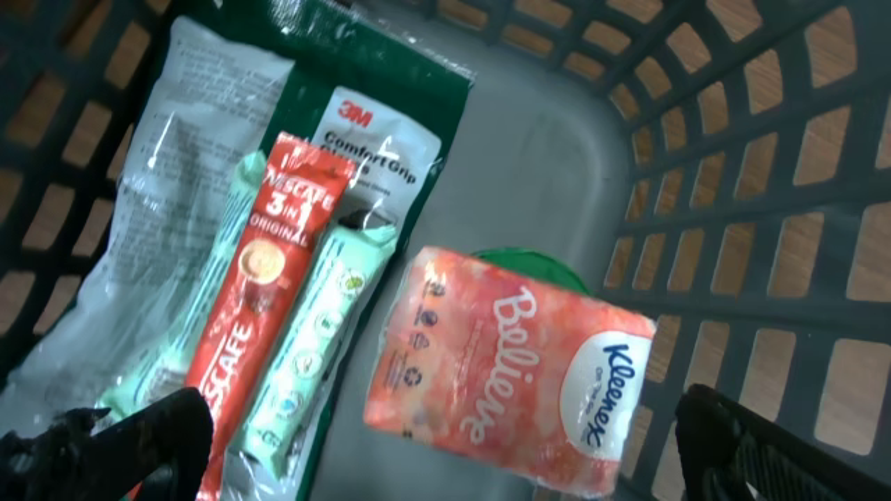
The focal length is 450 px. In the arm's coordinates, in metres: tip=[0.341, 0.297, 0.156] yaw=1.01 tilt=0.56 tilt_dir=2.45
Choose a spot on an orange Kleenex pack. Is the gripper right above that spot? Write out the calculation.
Orange Kleenex pack: pixel (508, 377)
Going straight down, the gripper lands at: (435, 387)
Error right in the picture ≈ 0.020 m
Error up in the picture ≈ 0.002 m
Picture right, in the arm's axes = (cos(yaw), sin(yaw)) = (cos(1.01), sin(1.01)) = (0.532, 0.847)
Picture up, in the arm's axes = (-sin(yaw), cos(yaw)) = (-0.847, 0.532)
Move = error right × picture right + error up × picture up = 0.020 × (0.532, 0.847) + 0.002 × (-0.847, 0.532) = (0.009, 0.018) m
New position = tip + move = (0.341, 0.297) + (0.009, 0.018) = (0.350, 0.315) m
Length of the move = √(0.009² + 0.018²) = 0.02012 m
Lined up (within 0.02 m)? 0.02012 ≥ 0.02, so no
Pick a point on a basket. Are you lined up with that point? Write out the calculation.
Basket: pixel (734, 88)
Going straight down, the gripper lands at: (435, 387)
Error right in the picture ≈ 0.114 m
Error up in the picture ≈ 0.105 m
Picture right, in the arm's axes = (cos(yaw), sin(yaw)) = (cos(1.01), sin(1.01)) = (0.532, 0.847)
Picture up, in the arm's axes = (-sin(yaw), cos(yaw)) = (-0.847, 0.532)
Move = error right × picture right + error up × picture up = 0.114 × (0.532, 0.847) + 0.105 × (-0.847, 0.532) = (-0.028, 0.152) m
New position = tip + move = (0.341, 0.297) + (-0.028, 0.152) = (0.313, 0.449) m
Length of the move = √((-0.028)² + 0.152²) = 0.155 m
Lined up (within 0.02 m)? 0.155 ≥ 0.02, so no
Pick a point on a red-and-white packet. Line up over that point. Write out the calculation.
Red-and-white packet: pixel (308, 173)
Going straight down, the gripper lands at: (435, 387)
Error right in the picture ≈ -0.048 m
Error up in the picture ≈ 0.071 m
Picture right, in the arm's axes = (cos(yaw), sin(yaw)) = (cos(1.01), sin(1.01)) = (0.532, 0.847)
Picture up, in the arm's axes = (-sin(yaw), cos(yaw)) = (-0.847, 0.532)
Move = error right × picture right + error up × picture up = -0.048 × (0.532, 0.847) + 0.071 × (-0.847, 0.532) = (-0.086, -0.003) m
New position = tip + move = (0.341, 0.297) + (-0.086, -0.003) = (0.255, 0.294) m
Length of the move = √((-0.086)² + (-0.003)²) = 0.086 m
Lined up before the move (within 0.02 m)? 0.086 ≥ 0.02, so no
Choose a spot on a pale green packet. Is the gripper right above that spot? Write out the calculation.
Pale green packet: pixel (357, 251)
Going straight down, the gripper lands at: (435, 387)
Error right in the picture ≈ -0.030 m
Error up in the picture ≈ 0.042 m
Picture right, in the arm's axes = (cos(yaw), sin(yaw)) = (cos(1.01), sin(1.01)) = (0.532, 0.847)
Picture up, in the arm's axes = (-sin(yaw), cos(yaw)) = (-0.847, 0.532)
Move = error right × picture right + error up × picture up = -0.030 × (0.532, 0.847) + 0.042 × (-0.847, 0.532) = (-0.052, -0.003) m
New position = tip + move = (0.341, 0.297) + (-0.052, -0.003) = (0.289, 0.294) m
Length of the move = √((-0.052)² + (-0.003)²) = 0.052 m
Lined up (within 0.02 m)? 0.052 ≥ 0.02, so no
